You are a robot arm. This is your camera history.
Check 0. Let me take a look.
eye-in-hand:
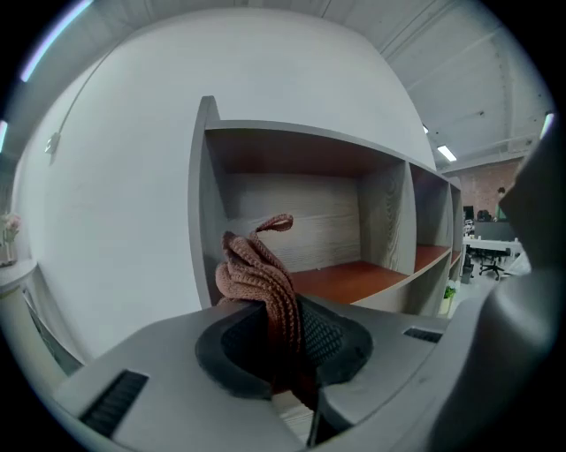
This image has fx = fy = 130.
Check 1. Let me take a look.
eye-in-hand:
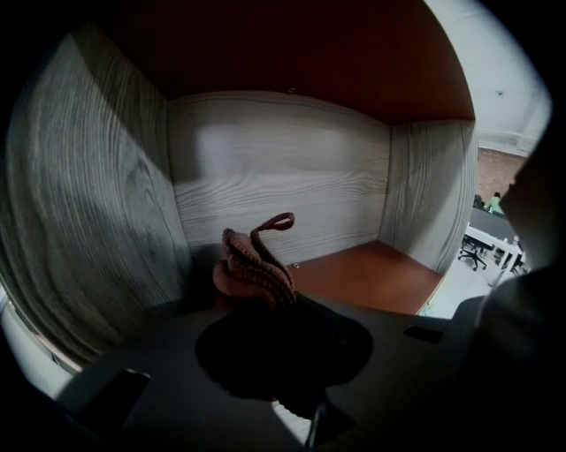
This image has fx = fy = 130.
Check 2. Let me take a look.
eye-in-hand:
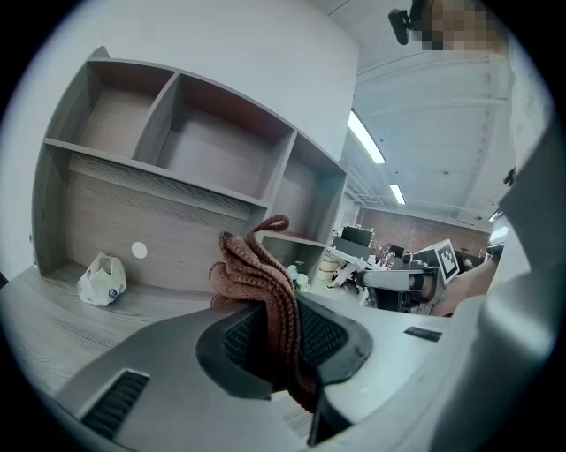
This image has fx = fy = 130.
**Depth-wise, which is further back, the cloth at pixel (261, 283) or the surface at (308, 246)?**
the surface at (308, 246)

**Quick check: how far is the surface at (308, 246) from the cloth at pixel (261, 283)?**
45.2 cm

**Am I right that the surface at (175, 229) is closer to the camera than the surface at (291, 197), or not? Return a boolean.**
true

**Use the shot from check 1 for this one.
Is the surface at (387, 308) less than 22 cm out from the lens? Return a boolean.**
true

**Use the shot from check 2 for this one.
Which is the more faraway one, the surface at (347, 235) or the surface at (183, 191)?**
the surface at (347, 235)

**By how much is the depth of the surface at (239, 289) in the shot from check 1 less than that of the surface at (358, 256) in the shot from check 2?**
206.7 cm

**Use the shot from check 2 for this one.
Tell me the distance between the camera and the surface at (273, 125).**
30.5 cm

